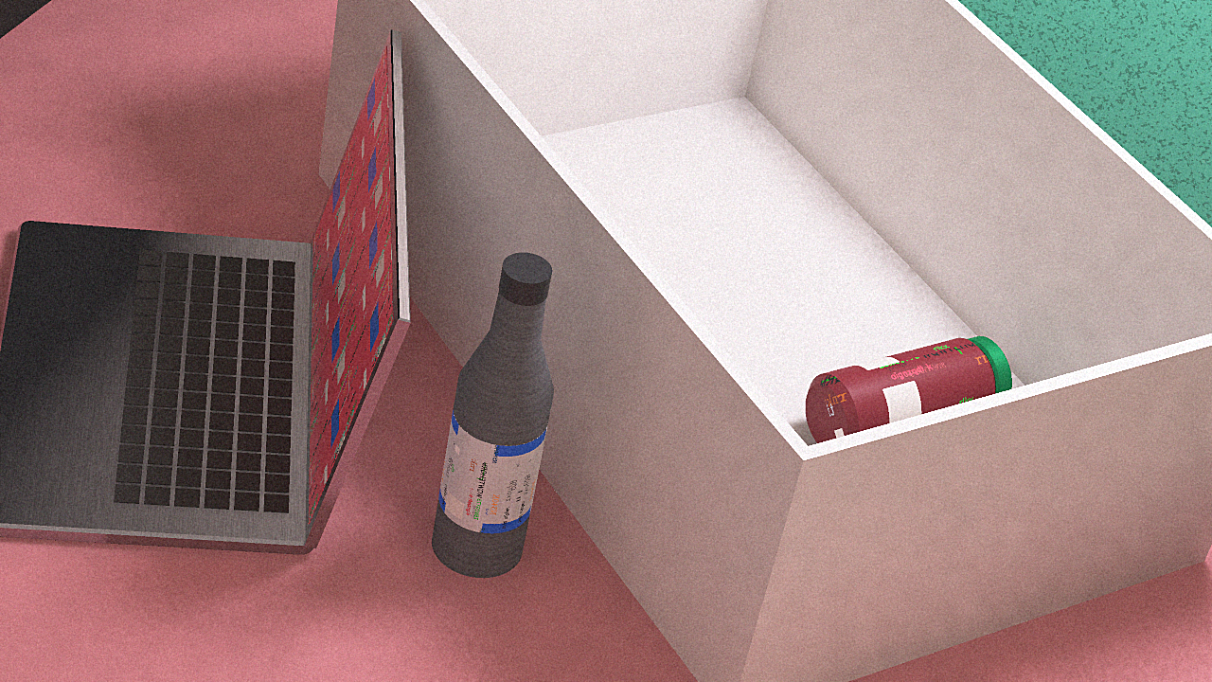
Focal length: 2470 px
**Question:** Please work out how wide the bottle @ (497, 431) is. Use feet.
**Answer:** 0.2

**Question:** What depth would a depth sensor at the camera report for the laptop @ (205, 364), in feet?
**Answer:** 5.5

